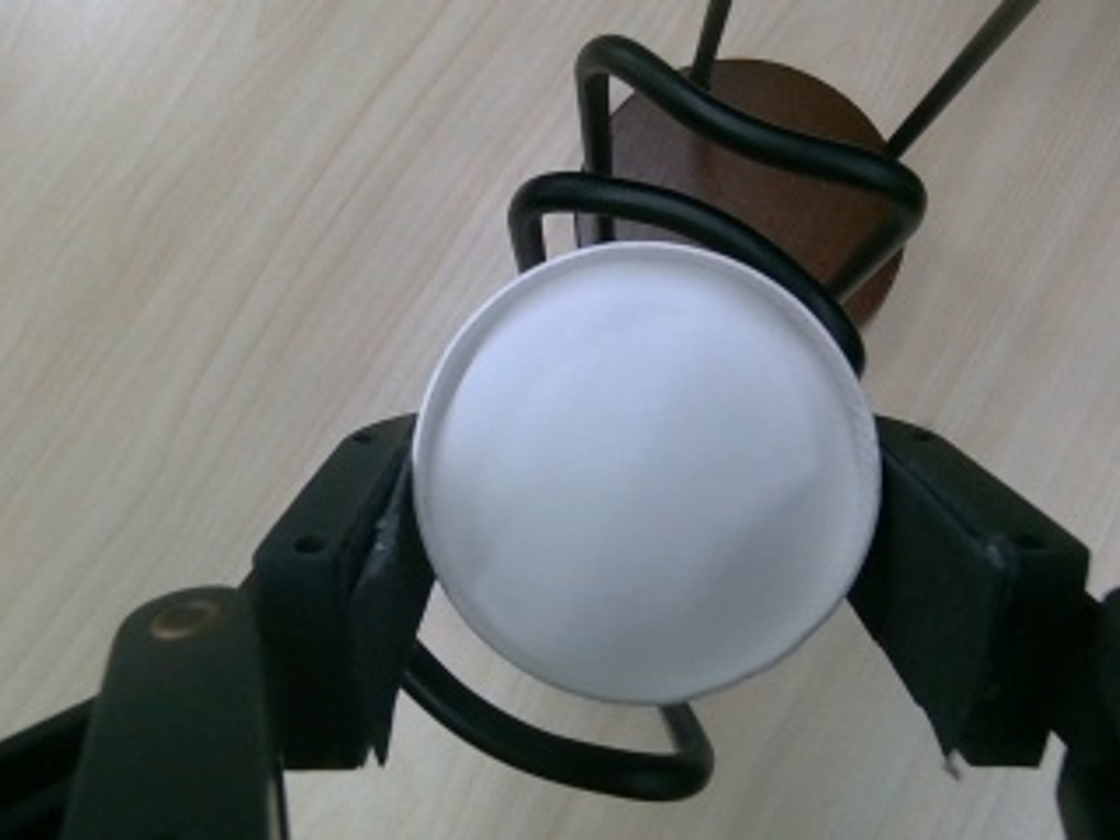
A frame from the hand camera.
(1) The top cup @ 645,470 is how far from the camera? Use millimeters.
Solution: Somewhere near 85 millimetres.
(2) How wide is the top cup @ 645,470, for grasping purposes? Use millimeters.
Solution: 52 millimetres, roughly.
